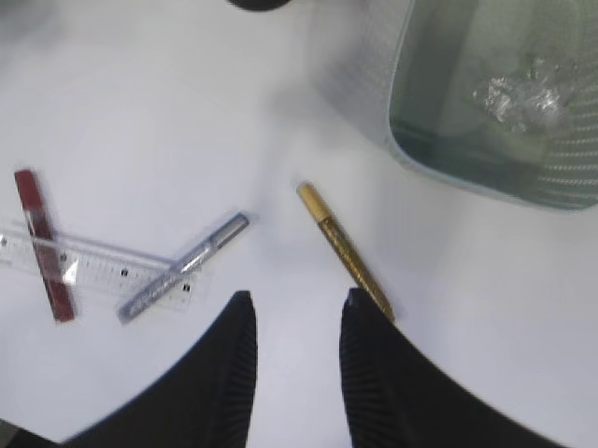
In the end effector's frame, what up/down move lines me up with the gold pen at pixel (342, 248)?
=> 104 mm down
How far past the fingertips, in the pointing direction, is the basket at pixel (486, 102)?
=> 261 mm
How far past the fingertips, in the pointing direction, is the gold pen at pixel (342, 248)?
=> 212 mm
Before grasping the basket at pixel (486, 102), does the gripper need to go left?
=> no
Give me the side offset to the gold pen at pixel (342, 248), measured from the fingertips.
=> 40 mm right
